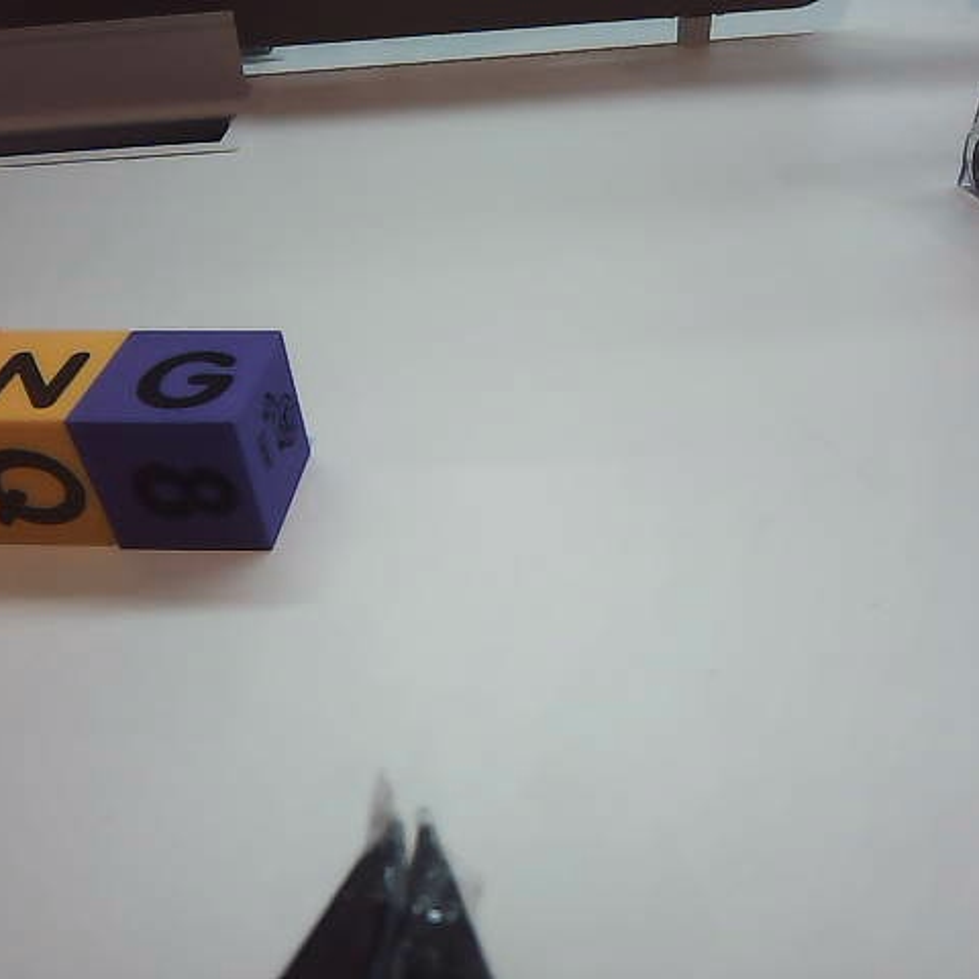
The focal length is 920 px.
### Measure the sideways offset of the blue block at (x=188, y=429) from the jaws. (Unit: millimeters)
82 millimeters to the left

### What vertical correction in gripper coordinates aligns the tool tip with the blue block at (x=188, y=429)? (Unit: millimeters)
43 millimeters down

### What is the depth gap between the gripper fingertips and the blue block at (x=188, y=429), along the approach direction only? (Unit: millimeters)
around 172 millimeters

